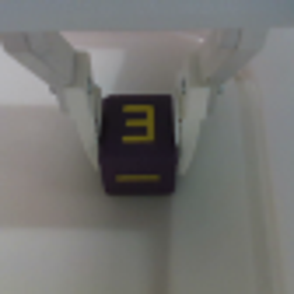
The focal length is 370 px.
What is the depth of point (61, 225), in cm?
16.7
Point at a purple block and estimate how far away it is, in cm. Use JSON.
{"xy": [145, 155], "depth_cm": 16.7}
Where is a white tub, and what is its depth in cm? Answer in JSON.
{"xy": [246, 229], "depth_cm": 16.4}
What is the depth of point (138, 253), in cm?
15.8
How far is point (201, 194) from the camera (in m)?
0.175
